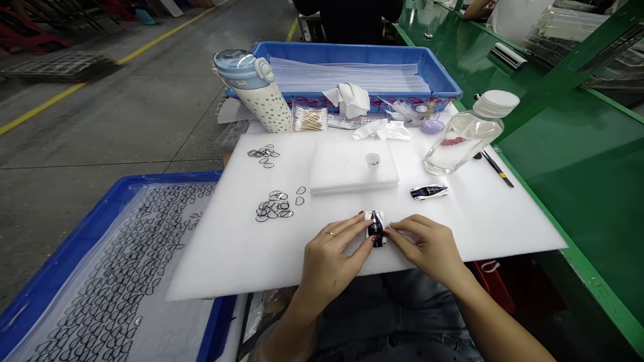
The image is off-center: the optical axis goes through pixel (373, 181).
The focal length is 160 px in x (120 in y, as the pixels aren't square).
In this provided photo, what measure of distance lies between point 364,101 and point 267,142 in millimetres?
249

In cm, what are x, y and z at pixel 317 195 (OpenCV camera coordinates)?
(-10.0, 3.4, 28.3)

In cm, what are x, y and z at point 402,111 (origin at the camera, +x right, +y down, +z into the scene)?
(6.9, -22.0, 38.4)

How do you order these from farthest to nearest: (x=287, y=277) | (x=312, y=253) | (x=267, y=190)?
(x=267, y=190)
(x=287, y=277)
(x=312, y=253)

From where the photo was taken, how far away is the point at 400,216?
0.268m

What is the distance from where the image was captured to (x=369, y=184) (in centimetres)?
26.8

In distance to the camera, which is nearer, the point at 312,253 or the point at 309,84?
the point at 312,253

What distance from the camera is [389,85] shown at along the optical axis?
518 mm

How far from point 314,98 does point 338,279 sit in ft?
1.491

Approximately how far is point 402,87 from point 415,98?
0.581 feet

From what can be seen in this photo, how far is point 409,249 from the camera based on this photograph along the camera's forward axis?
0.208 metres

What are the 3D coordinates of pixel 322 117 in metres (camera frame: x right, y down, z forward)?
(-0.124, -0.203, 0.385)

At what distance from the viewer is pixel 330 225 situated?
22.8 centimetres

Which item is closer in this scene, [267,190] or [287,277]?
[287,277]

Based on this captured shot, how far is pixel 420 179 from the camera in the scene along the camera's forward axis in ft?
1.050

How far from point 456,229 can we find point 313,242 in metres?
0.218

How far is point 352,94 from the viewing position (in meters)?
0.348

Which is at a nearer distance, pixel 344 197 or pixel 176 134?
pixel 344 197

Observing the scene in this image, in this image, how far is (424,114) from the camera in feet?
1.370

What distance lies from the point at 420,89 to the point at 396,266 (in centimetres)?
64.0

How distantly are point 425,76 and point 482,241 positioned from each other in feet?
2.209

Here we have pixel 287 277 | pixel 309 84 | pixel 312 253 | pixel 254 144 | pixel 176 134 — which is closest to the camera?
pixel 312 253

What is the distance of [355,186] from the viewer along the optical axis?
10.65 inches
